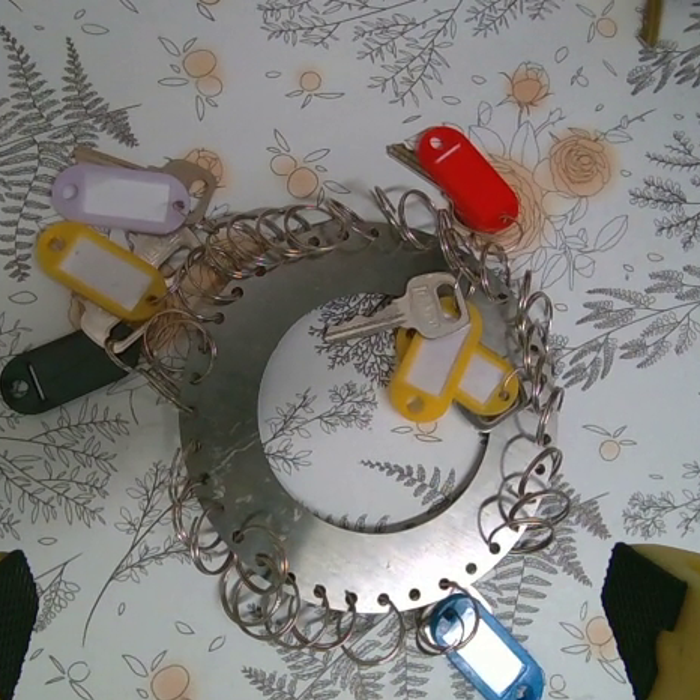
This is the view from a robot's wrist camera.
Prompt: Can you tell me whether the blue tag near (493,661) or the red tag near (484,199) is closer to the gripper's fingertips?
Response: the blue tag

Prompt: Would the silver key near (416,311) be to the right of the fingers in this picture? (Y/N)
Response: Y

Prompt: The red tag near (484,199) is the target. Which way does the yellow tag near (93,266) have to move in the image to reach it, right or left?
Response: right

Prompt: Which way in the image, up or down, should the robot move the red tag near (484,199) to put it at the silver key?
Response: down

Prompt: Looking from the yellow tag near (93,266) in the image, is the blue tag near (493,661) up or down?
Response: down

